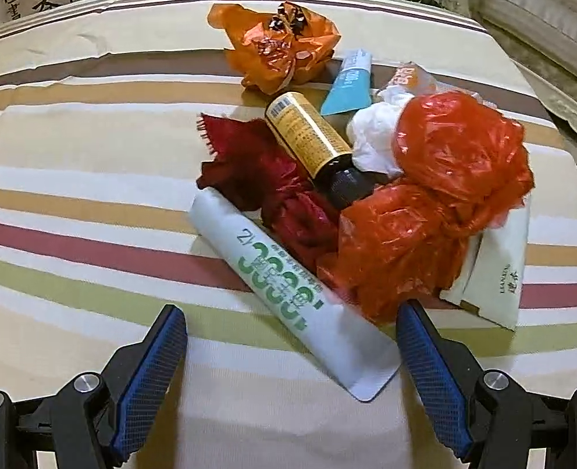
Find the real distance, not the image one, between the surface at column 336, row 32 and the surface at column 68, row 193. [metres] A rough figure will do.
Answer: 0.17 metres
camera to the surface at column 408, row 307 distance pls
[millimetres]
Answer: 109 millimetres
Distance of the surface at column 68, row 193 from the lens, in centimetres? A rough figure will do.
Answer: 15 centimetres
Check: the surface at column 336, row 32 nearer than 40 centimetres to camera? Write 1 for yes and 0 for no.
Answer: 1
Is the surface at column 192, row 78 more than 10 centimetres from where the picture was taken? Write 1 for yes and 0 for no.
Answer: 1
